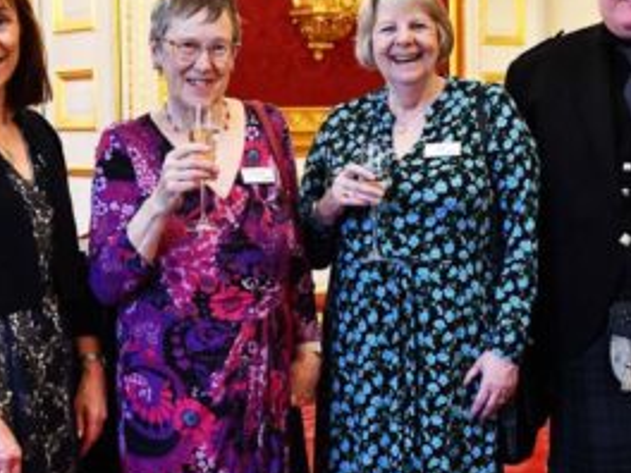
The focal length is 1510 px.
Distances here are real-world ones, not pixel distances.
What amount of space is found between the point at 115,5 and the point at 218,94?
4.87m

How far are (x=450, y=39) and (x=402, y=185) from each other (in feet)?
1.10

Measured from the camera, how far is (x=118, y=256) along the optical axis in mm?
2972

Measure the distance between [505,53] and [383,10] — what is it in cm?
661

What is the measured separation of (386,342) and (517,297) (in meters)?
0.29

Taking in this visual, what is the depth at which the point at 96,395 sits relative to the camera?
9.88 feet

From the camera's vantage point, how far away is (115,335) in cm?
308

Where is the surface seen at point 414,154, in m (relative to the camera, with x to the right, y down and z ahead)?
(0.20, -0.17, 3.05)

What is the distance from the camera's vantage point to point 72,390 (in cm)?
300

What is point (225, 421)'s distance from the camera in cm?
303

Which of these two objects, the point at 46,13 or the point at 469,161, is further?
the point at 46,13

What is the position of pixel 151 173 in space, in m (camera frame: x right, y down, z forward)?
(-0.33, -0.13, 3.02)

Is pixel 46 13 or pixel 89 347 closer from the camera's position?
pixel 89 347

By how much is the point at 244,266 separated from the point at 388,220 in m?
0.30

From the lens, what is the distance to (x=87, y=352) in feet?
9.95

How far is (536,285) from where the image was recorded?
9.85 feet

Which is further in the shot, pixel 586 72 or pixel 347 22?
pixel 347 22

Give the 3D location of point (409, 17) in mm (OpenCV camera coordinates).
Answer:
(189, -437, 3025)

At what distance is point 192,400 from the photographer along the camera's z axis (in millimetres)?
3016

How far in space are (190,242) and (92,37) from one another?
5101 mm

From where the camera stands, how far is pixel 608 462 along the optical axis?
296cm
